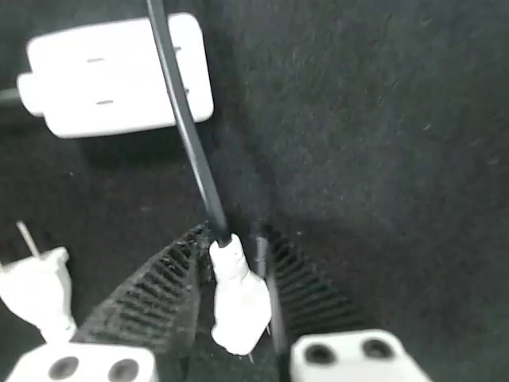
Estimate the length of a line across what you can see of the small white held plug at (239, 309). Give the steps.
Actual span ≈ 4.0 cm
Edge pixels: (238, 237), (241, 355)
Span in pixels = √((241 − 238)² + (355 − 237)²) = 118 px
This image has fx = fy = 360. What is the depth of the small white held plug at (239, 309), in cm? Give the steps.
Distance = focal length × actual span / span in pixels = 360 × 4.0 / 118 = 12.2 cm
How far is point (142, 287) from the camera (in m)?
0.097
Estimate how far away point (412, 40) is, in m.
0.118
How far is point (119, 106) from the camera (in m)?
0.103
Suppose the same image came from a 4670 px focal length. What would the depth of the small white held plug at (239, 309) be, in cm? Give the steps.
Distance = focal length × actual span / span in pixels = 4670 × 4.0 / 118 = 158.3 cm
